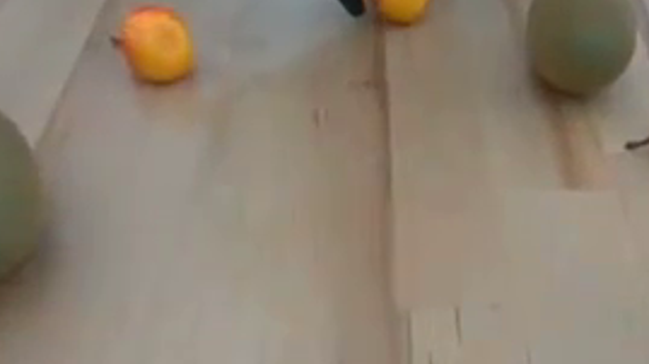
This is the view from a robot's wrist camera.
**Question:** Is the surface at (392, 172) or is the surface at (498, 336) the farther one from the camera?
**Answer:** surface at (392, 172)

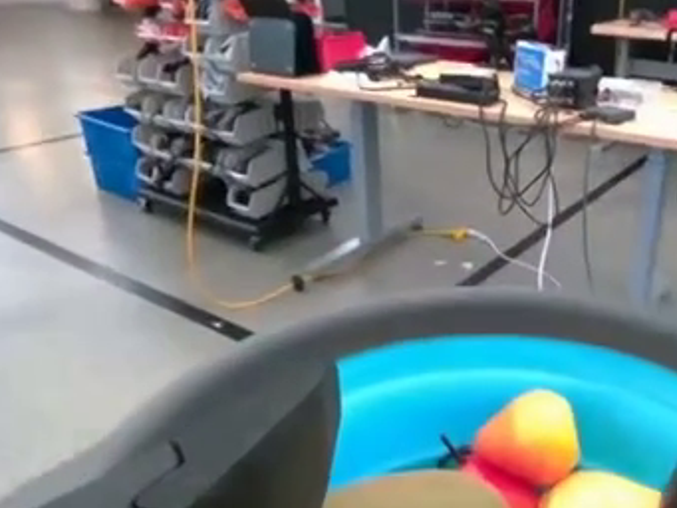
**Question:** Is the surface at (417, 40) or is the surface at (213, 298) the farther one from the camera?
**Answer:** surface at (417, 40)

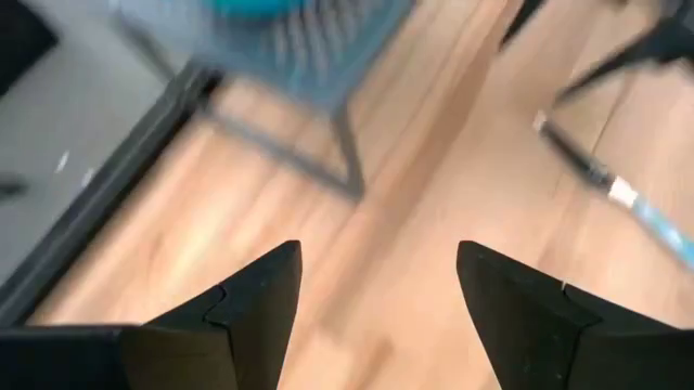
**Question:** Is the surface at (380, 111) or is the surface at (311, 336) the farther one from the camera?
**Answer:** surface at (380, 111)

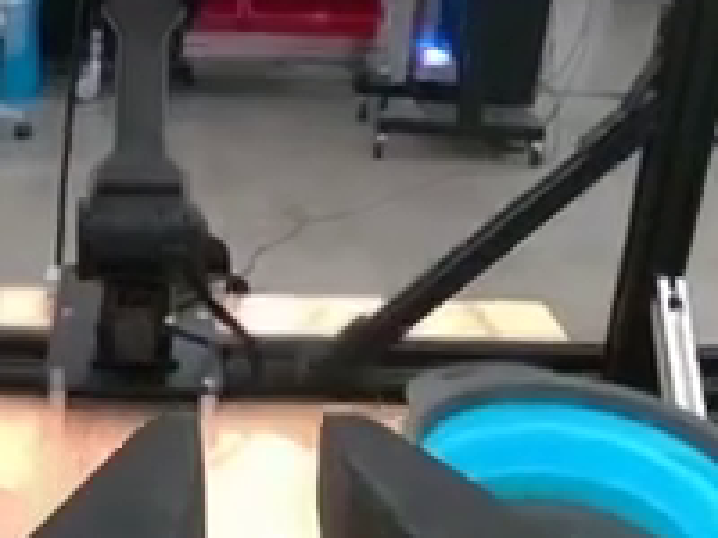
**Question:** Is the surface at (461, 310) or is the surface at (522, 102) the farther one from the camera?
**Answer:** surface at (522, 102)

